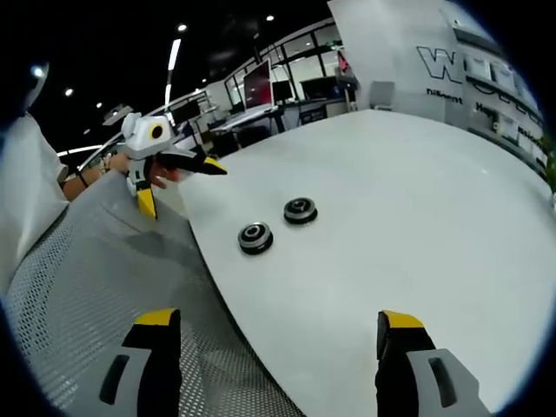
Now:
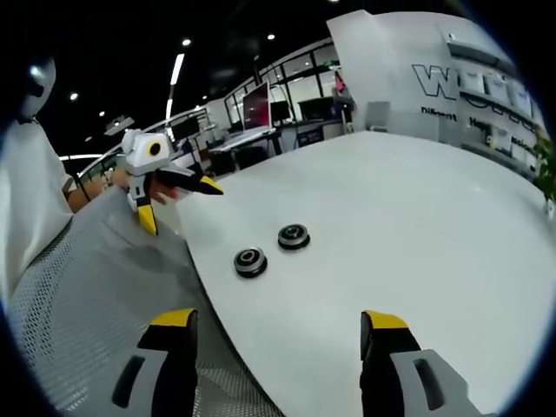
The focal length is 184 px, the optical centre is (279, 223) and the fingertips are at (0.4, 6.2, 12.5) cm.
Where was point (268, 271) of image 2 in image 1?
[274, 246]
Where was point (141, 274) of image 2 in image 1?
[141, 258]
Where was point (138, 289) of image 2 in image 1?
[138, 274]
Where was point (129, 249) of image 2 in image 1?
[128, 234]
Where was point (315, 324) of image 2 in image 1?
[323, 304]
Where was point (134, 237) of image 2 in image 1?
[133, 221]
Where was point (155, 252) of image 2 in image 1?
[156, 235]
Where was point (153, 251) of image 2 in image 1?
[153, 235]
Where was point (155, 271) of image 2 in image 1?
[155, 255]
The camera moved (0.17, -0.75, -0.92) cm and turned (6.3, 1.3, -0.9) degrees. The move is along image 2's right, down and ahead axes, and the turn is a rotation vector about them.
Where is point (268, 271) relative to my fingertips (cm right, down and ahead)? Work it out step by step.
Same point in image 1: (274, 246)
Lens distortion: small
Corrected for the turn = (274, 246) rotated by (-6.3, -1.3, 0.9) degrees = (269, 267)
Parallax in y = 267 - 271 = -4 px, too small to triangulate
Estimated depth ≈ 22.6 cm
Right of the camera ≈ -1.4 cm
Down from the camera ≈ 6.1 cm
Offset = (right, down, depth) - fingertips = (-1.4, 6.1, 22.6) - (0.4, 6.2, 12.5) = (-1.8, -0.1, 10.1) cm
Would the fingertips close on that exact spot? no
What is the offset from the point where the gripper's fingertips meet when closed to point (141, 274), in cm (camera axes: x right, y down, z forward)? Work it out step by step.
Same point in image 1: (141, 258)
Lens distortion: too large to triangulate
Estimated depth ≈ 17.6 cm
Right of the camera ≈ -17.4 cm
Down from the camera ≈ 6.4 cm
Offset = (right, down, depth) - fingertips = (-17.4, 6.4, 17.6) - (0.4, 6.2, 12.5) = (-17.8, 0.2, 5.1) cm
Would the fingertips close on that exact spot? no
